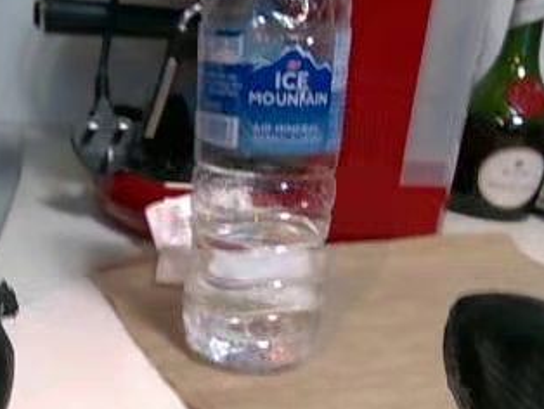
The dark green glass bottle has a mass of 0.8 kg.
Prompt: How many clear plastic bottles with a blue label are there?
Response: There is one.

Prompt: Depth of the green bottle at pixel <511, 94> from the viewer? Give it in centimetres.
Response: 65.4

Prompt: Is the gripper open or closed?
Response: The gripper is open.

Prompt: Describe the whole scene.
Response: A clear plastic bottle with a blue label stands on a brown surface on top of a white counter. Behind it are a large red and grey object, some metal utensils and a dark green bottle. Black gripper parts show at the left and right edges.

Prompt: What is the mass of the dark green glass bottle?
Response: 0.8 kg

